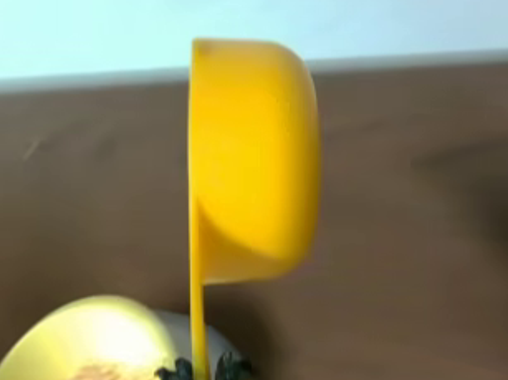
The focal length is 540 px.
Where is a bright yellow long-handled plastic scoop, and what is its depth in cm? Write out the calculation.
Pixel: (252, 113)
Edge pixels: (189, 217), (315, 217)
Size in pixels = 315 − 189 = 126 px
True size ≈ 2.7 cm
Depth = focal length × true size / size in pixels = 540 × 2.7 / 126 = 11.6 cm
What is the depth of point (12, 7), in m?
0.567
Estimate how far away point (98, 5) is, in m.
0.515
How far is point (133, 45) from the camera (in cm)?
54.3
